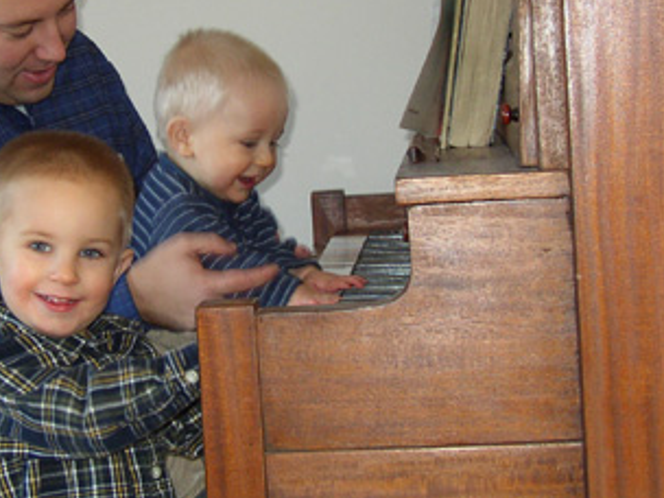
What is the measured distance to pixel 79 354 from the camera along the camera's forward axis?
1231 millimetres

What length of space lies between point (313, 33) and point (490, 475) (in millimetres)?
1259

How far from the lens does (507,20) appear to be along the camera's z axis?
4.09 ft

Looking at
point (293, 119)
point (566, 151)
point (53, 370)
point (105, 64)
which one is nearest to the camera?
point (566, 151)

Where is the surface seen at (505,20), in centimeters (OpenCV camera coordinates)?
(16, -22, 124)

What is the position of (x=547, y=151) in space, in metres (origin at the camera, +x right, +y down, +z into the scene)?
(0.16, -0.07, 0.97)

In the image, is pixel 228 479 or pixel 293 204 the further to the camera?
pixel 293 204

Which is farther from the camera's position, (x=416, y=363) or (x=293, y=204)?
(x=293, y=204)

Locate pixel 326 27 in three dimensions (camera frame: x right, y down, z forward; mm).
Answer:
(-9, -369, 2136)

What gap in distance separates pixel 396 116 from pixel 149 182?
716 millimetres

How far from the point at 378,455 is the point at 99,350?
0.37m

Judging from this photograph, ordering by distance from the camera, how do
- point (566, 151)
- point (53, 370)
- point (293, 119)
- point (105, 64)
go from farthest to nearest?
point (293, 119) → point (105, 64) → point (53, 370) → point (566, 151)

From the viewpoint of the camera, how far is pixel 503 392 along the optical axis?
99 centimetres

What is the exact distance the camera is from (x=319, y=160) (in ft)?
7.12

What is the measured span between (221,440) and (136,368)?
0.16 m

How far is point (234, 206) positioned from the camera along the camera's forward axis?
159cm

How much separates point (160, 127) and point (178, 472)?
44cm

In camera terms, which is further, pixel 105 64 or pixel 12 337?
pixel 105 64

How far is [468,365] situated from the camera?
0.99 meters

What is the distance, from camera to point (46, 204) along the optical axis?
3.87ft

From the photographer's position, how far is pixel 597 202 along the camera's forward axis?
0.96 meters

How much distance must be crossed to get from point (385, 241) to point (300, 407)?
74 centimetres

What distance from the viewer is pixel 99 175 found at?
1209 mm
